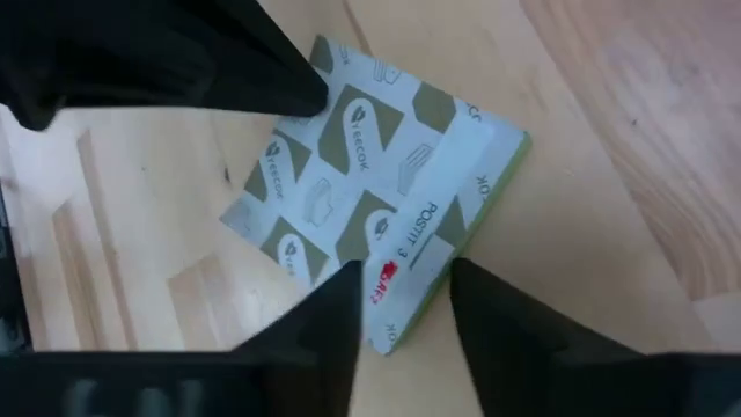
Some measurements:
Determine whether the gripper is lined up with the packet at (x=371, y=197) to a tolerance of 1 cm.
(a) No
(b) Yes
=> a
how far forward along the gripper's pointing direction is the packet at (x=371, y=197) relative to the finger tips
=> 1.5 cm
